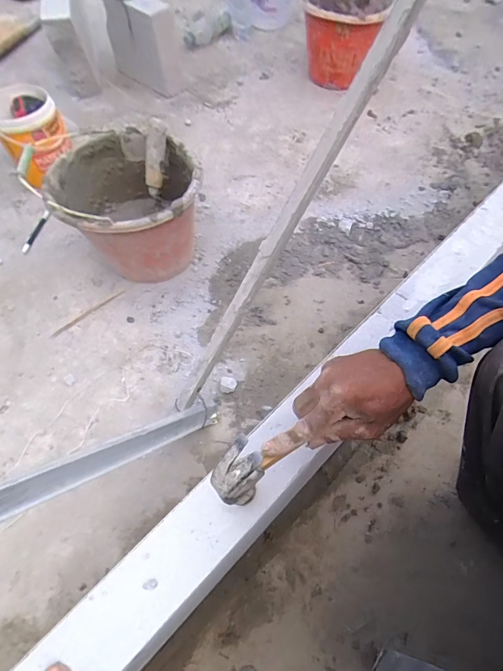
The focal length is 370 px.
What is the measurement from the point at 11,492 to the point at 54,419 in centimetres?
36.2

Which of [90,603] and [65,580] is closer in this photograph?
[90,603]

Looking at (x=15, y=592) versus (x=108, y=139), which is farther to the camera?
(x=108, y=139)

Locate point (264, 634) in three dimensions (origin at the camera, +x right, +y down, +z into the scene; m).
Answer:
(0.019, 0.434, 0.485)

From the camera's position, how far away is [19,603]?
20.99 inches

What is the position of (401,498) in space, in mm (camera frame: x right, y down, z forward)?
(254, 278, 577)

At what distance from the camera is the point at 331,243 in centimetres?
91.6

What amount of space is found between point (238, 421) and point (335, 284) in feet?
1.282

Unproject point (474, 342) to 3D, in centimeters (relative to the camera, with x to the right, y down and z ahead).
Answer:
(19.9, 0.8, 31.6)

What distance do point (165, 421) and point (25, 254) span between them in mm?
635

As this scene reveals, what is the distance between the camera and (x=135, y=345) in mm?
777

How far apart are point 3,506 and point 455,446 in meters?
0.660

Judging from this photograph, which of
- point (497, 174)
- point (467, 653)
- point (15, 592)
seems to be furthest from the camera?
point (497, 174)

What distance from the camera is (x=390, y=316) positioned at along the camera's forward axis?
20.65 inches

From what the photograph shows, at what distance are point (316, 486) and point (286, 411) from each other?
219mm

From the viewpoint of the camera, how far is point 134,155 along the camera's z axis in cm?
85.7

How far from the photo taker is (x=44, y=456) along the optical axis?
25.84 inches

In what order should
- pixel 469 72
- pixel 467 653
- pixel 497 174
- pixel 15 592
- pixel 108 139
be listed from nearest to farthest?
pixel 467 653, pixel 15 592, pixel 108 139, pixel 497 174, pixel 469 72

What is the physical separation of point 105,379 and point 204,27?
4.646ft

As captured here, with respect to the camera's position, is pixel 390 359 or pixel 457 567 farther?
pixel 457 567

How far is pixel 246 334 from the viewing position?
78.0 cm

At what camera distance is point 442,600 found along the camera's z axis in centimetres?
49.4

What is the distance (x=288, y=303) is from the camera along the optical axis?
2.695 ft
